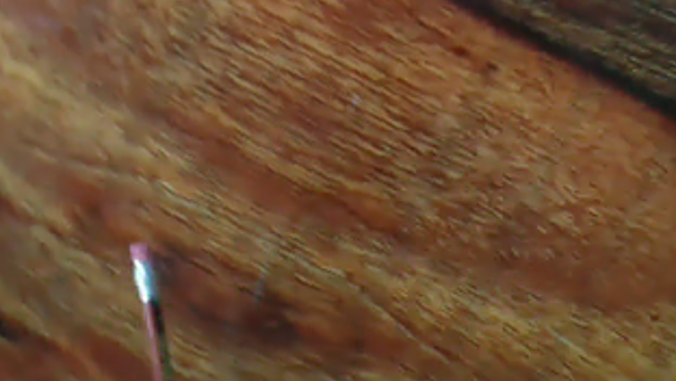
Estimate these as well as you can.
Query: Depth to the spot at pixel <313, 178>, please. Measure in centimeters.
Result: 40.8
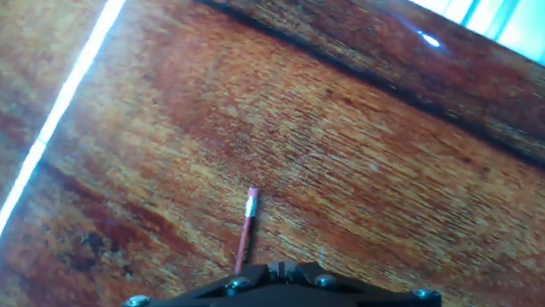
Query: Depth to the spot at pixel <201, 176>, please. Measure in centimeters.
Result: 32.5
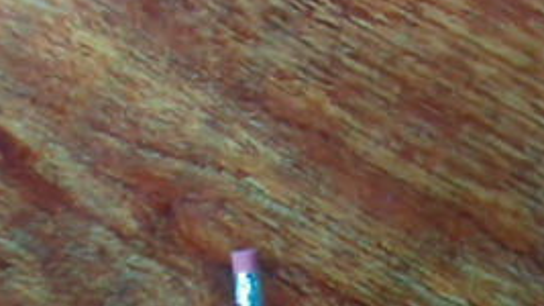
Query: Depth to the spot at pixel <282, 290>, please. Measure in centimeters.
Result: 32.0
